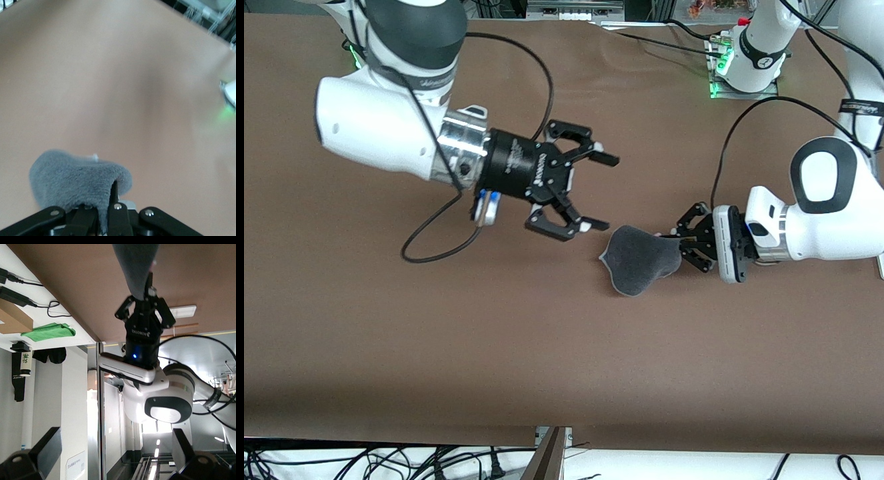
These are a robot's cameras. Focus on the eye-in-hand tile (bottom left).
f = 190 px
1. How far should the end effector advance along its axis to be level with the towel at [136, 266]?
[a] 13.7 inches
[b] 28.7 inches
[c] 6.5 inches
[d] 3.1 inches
c
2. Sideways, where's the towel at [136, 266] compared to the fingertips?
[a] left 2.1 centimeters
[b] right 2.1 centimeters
b
